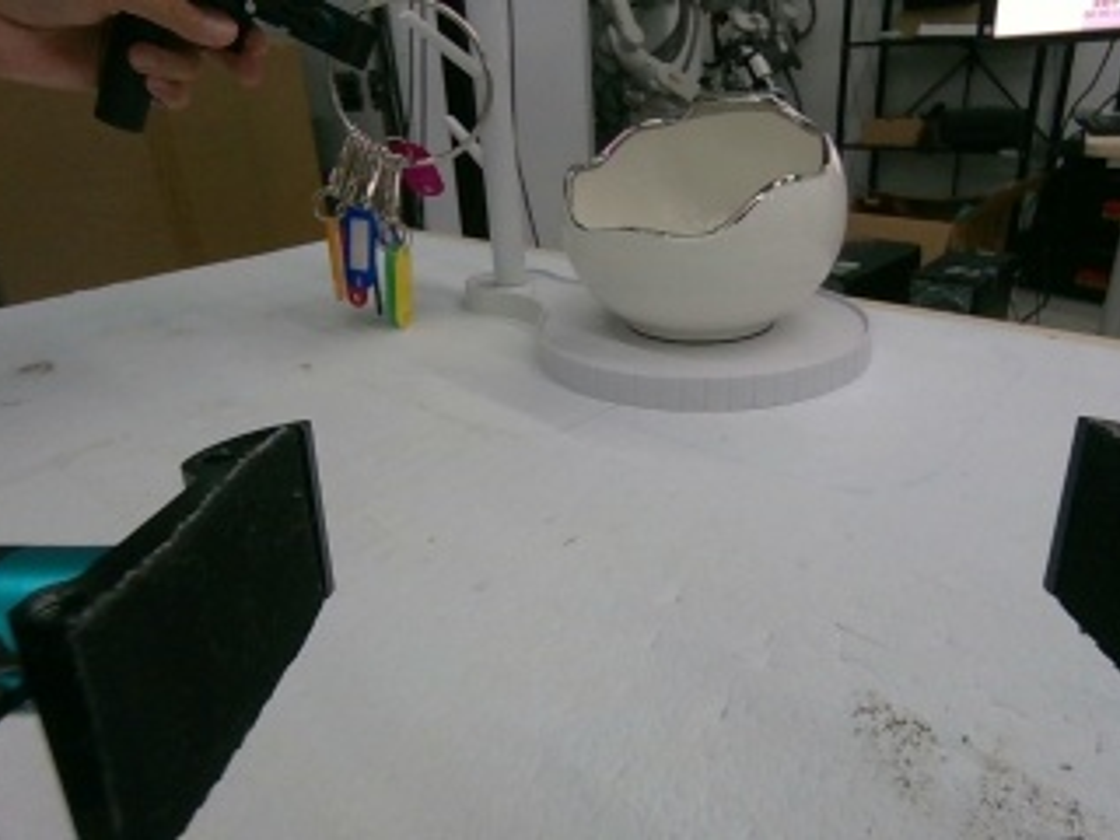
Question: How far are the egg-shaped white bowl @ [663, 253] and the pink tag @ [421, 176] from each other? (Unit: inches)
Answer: The distance separating the egg-shaped white bowl @ [663, 253] and the pink tag @ [421, 176] is roughly 7.2 in.

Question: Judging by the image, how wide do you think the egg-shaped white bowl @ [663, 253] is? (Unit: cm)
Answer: The span of the egg-shaped white bowl @ [663, 253] from edge to edge is 12.4 cm.

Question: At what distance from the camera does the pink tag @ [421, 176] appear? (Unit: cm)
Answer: In camera coordinates, the pink tag @ [421, 176] has a depth of 43.0 cm.

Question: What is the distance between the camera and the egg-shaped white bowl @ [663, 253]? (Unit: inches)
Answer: The camera sees the egg-shaped white bowl @ [663, 253] at a depth of 12.5 in.

